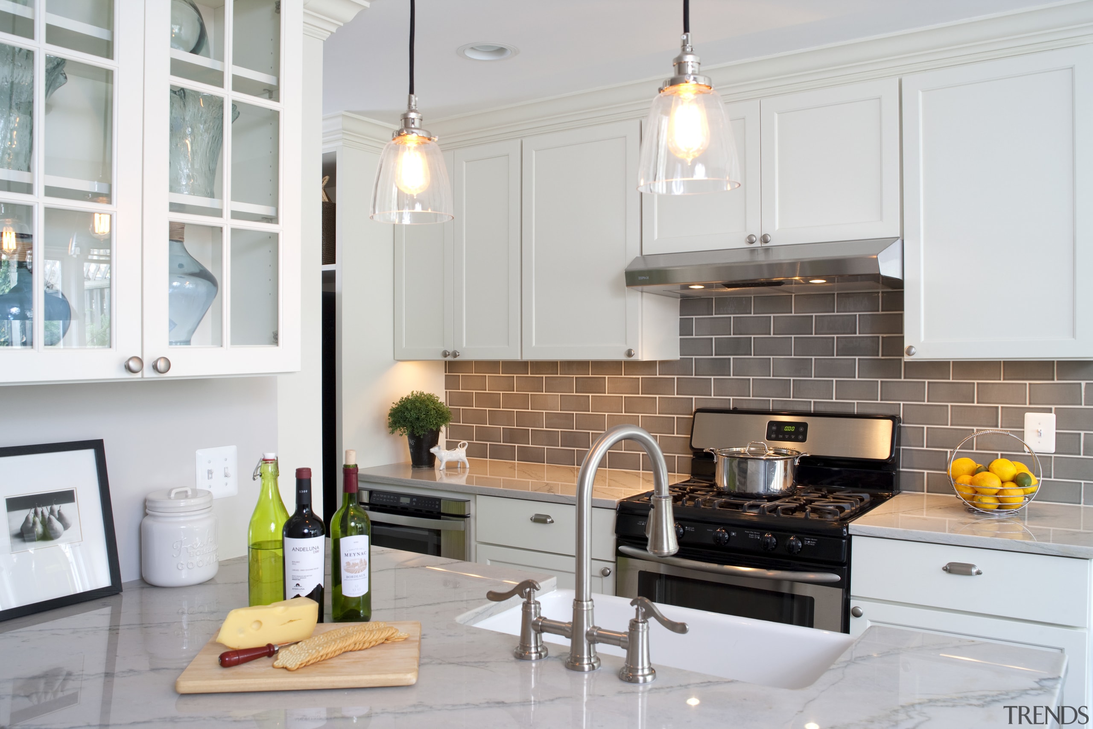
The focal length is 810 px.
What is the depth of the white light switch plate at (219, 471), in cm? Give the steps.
Edges: (216, 447), (216, 498)
Actual size parallel to the image plane: about 12.4 cm
Apparent size = 498 - 447 = 51 px
Depth = focal length * actual size / apparent size = 810 * 12.4 / 51 = 196.9 cm
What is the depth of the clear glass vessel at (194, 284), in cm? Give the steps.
Edges: (195, 224), (194, 343)
Actual size parallel to the image plane: about 23.6 cm
Apparent size = sqrt((195 - 194)^2 + (343 - 224)^2) = 119 px
Depth = focal length * actual size / apparent size = 810 * 23.6 / 119 = 160.6 cm
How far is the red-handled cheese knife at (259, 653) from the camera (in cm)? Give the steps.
Edges: (219, 661), (291, 643)
Actual size parallel to the image plane: about 11.6 cm
Apparent size = sqrt((291 - 219)^2 + (661 - 643)^2) = 74 px
Depth = focal length * actual size / apparent size = 810 * 11.6 / 74 = 127.0 cm
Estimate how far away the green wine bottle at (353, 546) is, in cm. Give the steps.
Edges: (350, 449), (349, 621)
Actual size parallel to the image plane: about 30.5 cm
Apparent size = sqrt((350 - 349)^2 + (621 - 449)^2) = 172 px
Depth = focal length * actual size / apparent size = 810 * 30.5 / 172 = 143.6 cm
